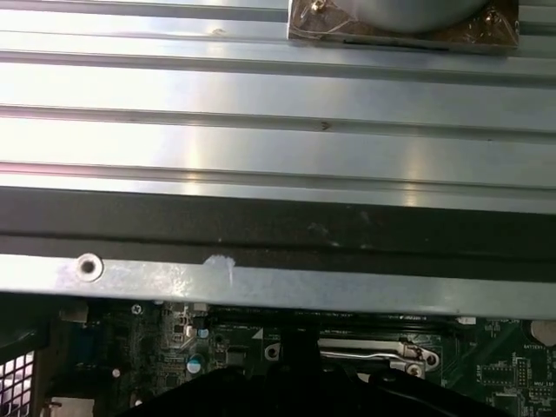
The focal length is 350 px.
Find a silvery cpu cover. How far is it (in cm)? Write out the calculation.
Position in the image: (483, 26)
Endpoints: (289, 26), (518, 26)
Size in the image = 518 - 289 = 229 px
Real size: about 16.0 cm
Depth = focal length * real size / size in the image = 350 * 16.0 / 229 = 24.5 cm
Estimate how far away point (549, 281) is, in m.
0.061
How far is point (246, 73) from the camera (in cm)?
24.4
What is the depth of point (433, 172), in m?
0.240
